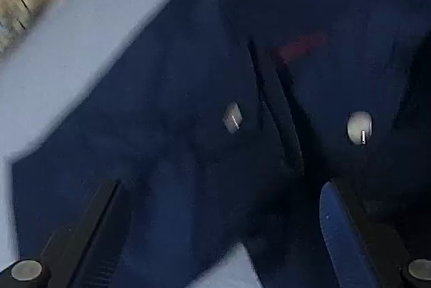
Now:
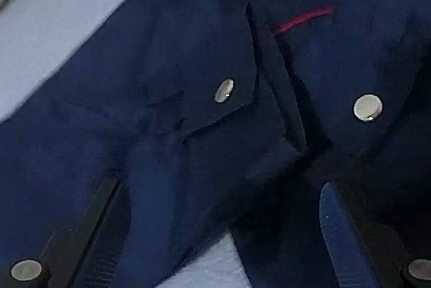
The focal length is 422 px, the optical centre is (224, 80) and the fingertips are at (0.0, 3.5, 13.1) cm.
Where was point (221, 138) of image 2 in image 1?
[230, 157]
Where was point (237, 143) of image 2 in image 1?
[244, 162]
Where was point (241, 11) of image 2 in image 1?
[244, 40]
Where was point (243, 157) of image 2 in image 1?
[251, 174]
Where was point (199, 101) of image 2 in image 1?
[210, 125]
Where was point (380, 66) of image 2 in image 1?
[370, 88]
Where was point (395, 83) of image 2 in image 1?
[384, 102]
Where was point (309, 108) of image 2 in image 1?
[308, 128]
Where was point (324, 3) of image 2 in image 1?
[318, 29]
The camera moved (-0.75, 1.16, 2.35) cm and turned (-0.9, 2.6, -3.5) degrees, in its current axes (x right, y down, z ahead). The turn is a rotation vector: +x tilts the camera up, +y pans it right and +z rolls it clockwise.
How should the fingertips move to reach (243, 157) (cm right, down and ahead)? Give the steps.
Same point in image 1: (251, 174)
Lens distortion: small
Without the rotation = (251, 174) rotated by (0.9, -2.6, 3.5) degrees = (226, 168)
Shift in x = 226 − 243 = -17 px
Pixels from centre = 226 − 224 = 2 px
Depth = (focal length × move right − pixels from centre × move ahead) ÷ shift = (422 × (-0.75) − 2 × 2.35) ÷ (-17) = (-316.5 − 4.7) ÷ (-17) = -321.2 ÷ (-17) = 18.9 cm
Right of the camera = (x − centre x) × depth ÷ focal length = (243 − 224) × 18.9 ÷ 422 = 0.9 cm
Down from the camera = (y − centre y) × depth ÷ focal length = (157 − 80) × 18.9 ÷ 422 = 3.4 cm
Offset = (right, down, depth) − fingertips = (0.9, 3.4, 18.9) − (0.0, 3.5, 13.1) = (0.9, -0.1, 5.8) cm
Would the fingertips close on that exact spot? no
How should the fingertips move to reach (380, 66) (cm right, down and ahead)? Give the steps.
Same point in image 1: (370, 88)
Lens distortion: small
Without the rotation = (370, 88) rotated by (0.9, -2.6, 3.5) degrees = (348, 89)
Shift in x = 348 − 380 = -32 px
Pixels from centre = 348 − 224 = 124 px
Depth = (focal length × move right − pixels from centre × move ahead) ÷ shift = (422 × (-0.75) − 124 × 2.35) ÷ (-32) = (-316.5 − 291.4) ÷ (-32) = -607.9 ÷ (-32) = 19.0 cm
Right of the camera ≈ 7.4 cm
Down from the camera ≈ -0.6 cm
Offset = (right, down, depth) − fingertips = (7.4, -0.6, 19.0) − (0.0, 3.5, 13.1) = (7.4, -4.1, 5.9) cm
Would the fingertips close on that exact spot? no
